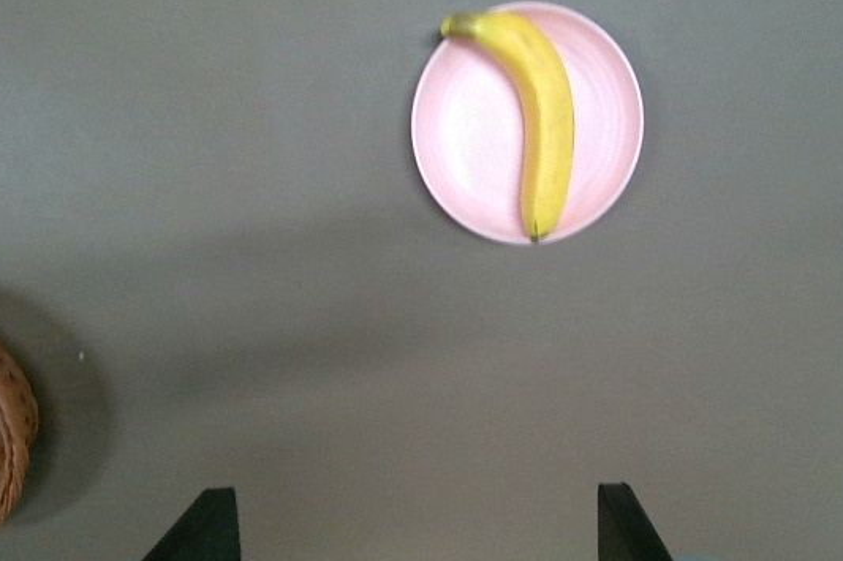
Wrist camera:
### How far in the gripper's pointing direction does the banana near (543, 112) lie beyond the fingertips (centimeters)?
Approx. 34.9 cm.

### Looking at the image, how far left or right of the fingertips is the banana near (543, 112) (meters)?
About 0.082 m right, I think.

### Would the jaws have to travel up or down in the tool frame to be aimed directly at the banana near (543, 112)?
It's up in the gripper's frame.

